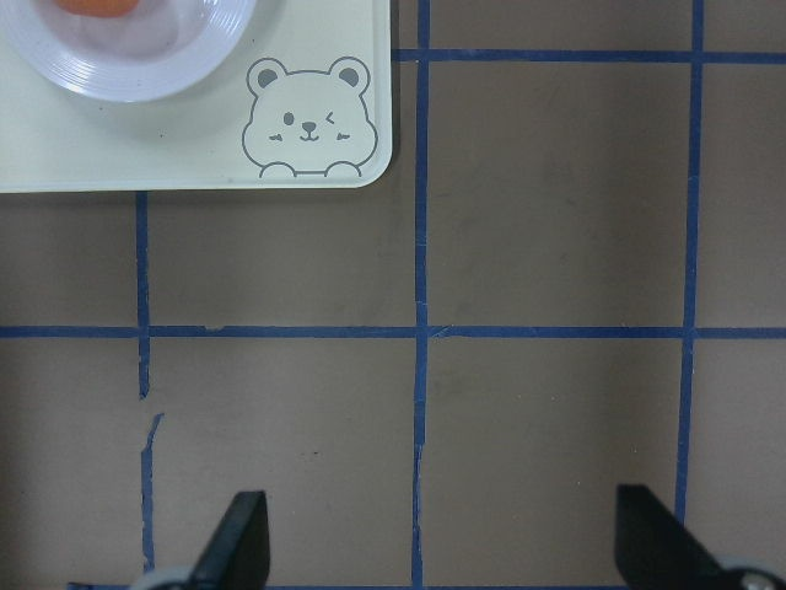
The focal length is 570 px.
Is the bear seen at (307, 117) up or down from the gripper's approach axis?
Up.
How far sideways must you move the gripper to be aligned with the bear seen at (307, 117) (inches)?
Left 3.5 in.
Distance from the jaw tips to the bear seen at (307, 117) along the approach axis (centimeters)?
35.2 cm.
